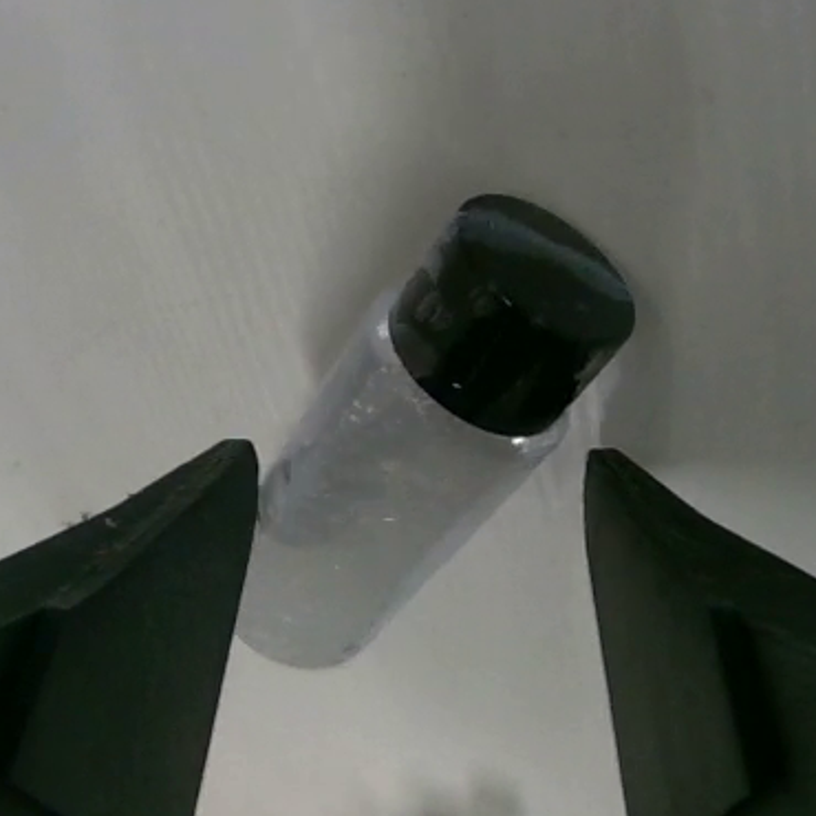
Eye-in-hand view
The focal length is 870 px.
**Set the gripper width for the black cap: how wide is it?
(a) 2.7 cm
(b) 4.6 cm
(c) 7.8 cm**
(a)

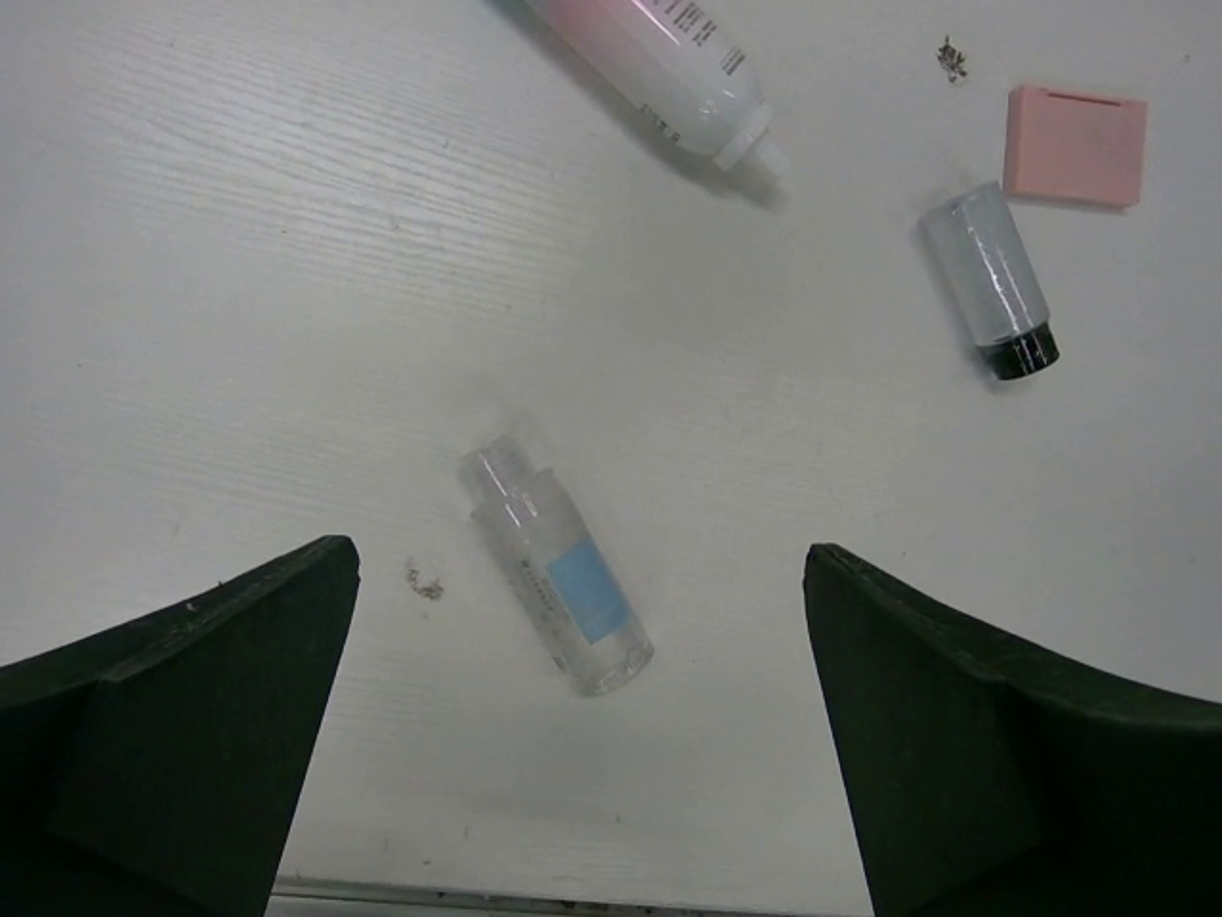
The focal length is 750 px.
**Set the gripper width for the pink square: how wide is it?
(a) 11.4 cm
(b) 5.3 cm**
(b)

